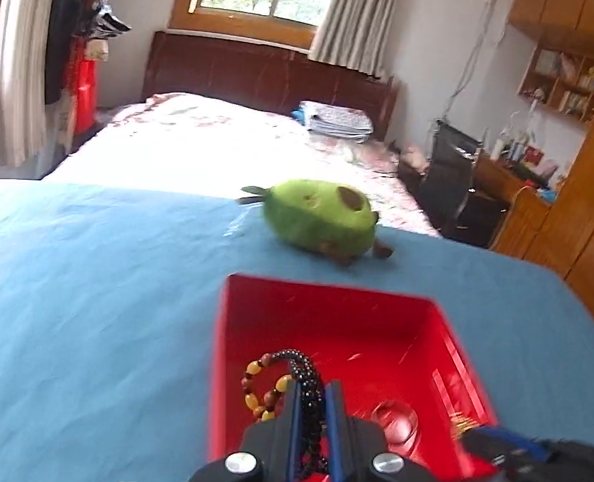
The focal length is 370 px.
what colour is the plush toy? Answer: mostly green with brown bits
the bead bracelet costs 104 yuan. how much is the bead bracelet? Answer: the bead bracelet costs 104 yuan.
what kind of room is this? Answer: it looks like a bedroom, with a big bed near the window.
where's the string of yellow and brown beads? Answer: in the open red box
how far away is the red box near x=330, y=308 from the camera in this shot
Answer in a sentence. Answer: The red box near x=330, y=308 lies at roughly 0.41 m from the camera.
